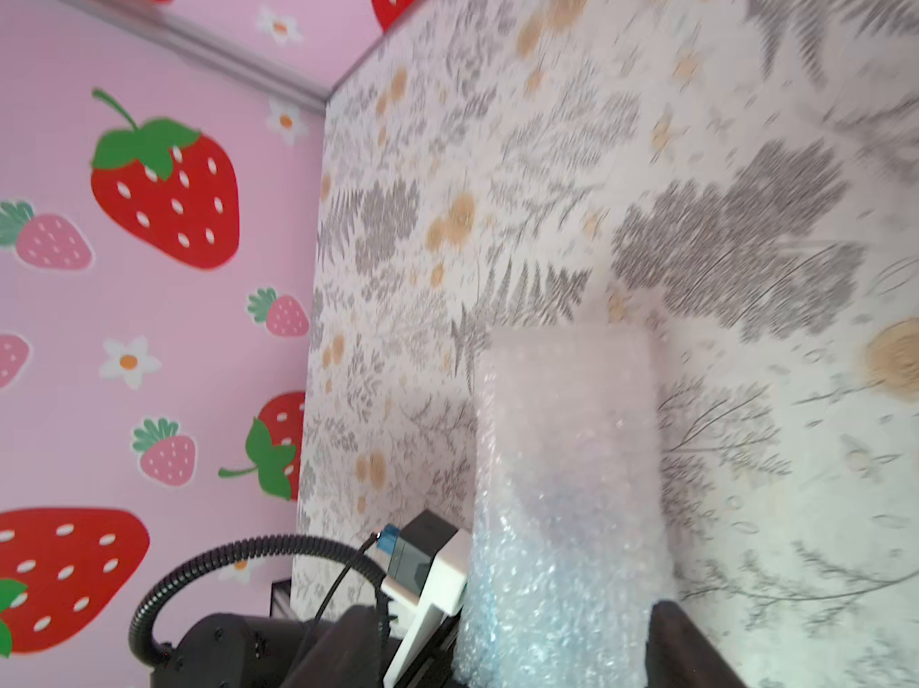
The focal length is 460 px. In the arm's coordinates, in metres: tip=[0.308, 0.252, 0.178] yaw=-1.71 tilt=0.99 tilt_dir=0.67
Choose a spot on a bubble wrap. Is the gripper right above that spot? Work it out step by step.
Bubble wrap: at (569, 572)
Going straight down, the gripper lands at: (789, 536)
Gap right in the image ≈ -0.061 m
Gap up in the image ≈ -0.014 m
Image right, in the arm's axes = (cos(yaw), sin(yaw)) = (cos(-1.71), sin(-1.71)) = (-0.139, -0.990)
Image up, in the arm's axes = (-sin(yaw), cos(yaw)) = (0.990, -0.139)
Move = gap right · image right + gap up · image up = -0.061 · (-0.139, -0.990) + (-0.014) · (0.990, -0.139) = (-0.005, 0.062) m
New position = tip + move = (0.308, 0.252) + (-0.005, 0.062) = (0.303, 0.314) m
Length of the move = √((-0.005)² + 0.062²) = 0.062 m
Lined up (within 0.02 m)? 0.062 ≥ 0.02, so no
